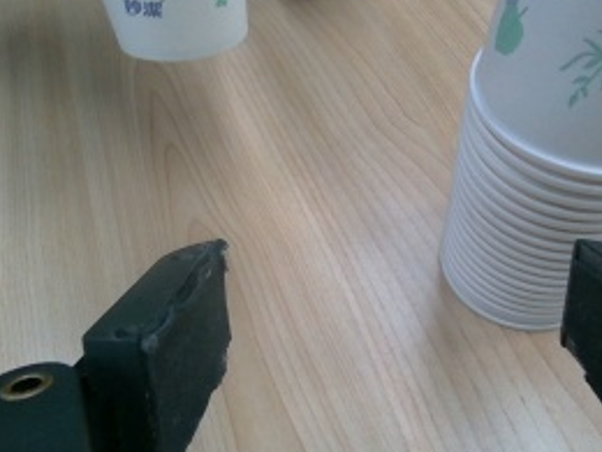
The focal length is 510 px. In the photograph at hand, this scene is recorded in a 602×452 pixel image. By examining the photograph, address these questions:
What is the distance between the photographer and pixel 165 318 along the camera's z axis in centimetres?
7.3

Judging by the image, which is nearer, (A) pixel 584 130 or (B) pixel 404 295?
(A) pixel 584 130

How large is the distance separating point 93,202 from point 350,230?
13.4 cm

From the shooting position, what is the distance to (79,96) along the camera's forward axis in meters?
0.33

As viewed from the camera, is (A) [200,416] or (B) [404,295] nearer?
(A) [200,416]

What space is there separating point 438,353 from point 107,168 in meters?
0.20

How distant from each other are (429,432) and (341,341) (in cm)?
4.9

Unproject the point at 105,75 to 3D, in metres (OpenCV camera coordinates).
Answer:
(-0.122, -0.094, 0.335)

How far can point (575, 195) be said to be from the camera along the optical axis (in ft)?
0.43

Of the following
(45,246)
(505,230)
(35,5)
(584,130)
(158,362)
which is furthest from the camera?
(35,5)

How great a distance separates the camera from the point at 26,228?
0.27m

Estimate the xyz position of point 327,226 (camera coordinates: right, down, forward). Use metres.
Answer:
(0.013, 0.000, 0.242)

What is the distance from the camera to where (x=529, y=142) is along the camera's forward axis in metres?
0.13

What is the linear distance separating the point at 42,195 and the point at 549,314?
254 mm

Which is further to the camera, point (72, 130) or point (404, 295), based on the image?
point (72, 130)

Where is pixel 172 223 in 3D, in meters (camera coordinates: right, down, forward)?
(-0.062, -0.001, 0.256)

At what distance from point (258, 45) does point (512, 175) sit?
239 millimetres

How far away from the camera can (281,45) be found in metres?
0.33

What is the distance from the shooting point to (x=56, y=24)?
37.7 cm

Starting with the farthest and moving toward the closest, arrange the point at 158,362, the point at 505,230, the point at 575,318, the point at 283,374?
the point at 283,374, the point at 505,230, the point at 575,318, the point at 158,362

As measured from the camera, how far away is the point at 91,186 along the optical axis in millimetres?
279

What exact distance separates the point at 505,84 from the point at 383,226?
0.12m

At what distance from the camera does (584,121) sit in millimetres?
115
